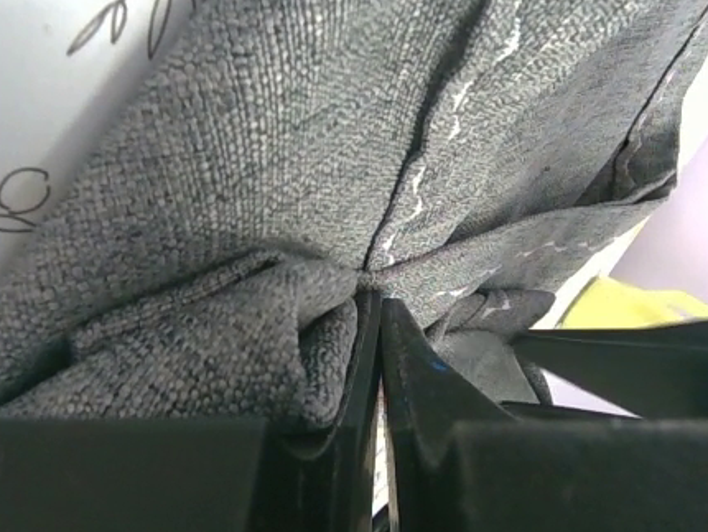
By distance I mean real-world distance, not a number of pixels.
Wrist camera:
Q: Straight-line distance, the spot at pixel (330, 46) to the spot at pixel (623, 392)? Reply in plain English.
A: Just about 0.175 metres.
Q: is the spot at pixel (284, 323) further away than 0.2 metres from cam
A: no
Q: Need to know the nearer one: the spot at pixel (623, 392) or the spot at pixel (315, 317). Reply in plain English.
A: That would be the spot at pixel (315, 317).
